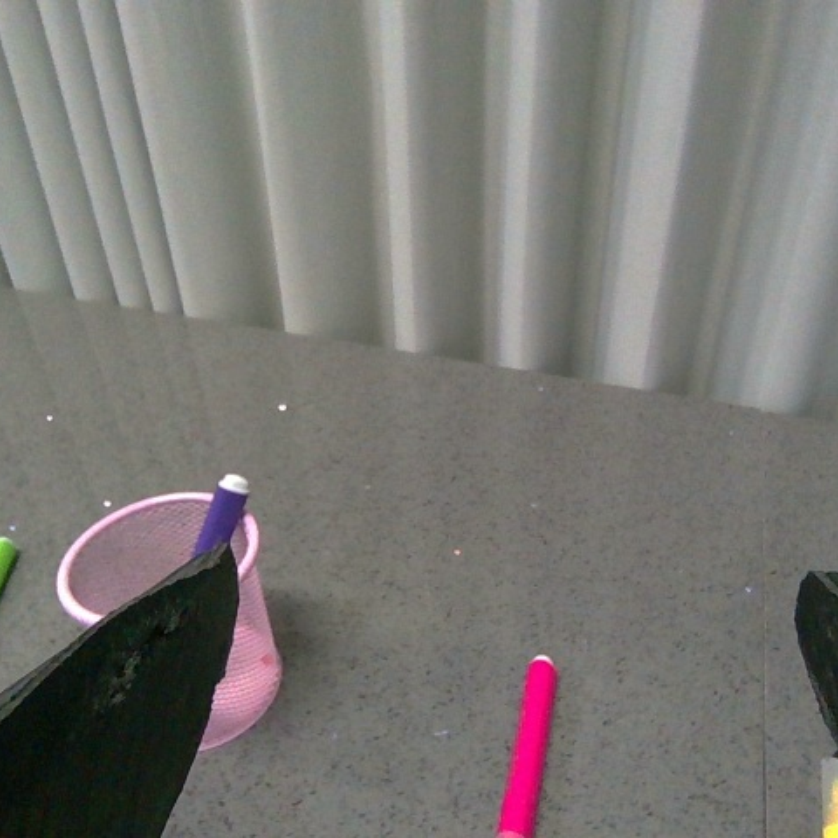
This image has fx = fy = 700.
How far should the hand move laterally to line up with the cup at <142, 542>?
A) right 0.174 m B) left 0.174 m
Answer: B)
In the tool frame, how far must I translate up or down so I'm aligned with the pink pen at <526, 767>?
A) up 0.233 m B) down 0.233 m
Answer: B)
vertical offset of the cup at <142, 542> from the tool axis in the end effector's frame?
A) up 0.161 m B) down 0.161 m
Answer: B)
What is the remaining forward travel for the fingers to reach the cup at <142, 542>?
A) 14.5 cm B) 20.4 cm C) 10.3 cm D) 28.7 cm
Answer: B)
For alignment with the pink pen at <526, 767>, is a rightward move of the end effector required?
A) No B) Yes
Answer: B)
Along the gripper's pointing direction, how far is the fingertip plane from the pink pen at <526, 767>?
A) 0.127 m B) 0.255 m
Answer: A)
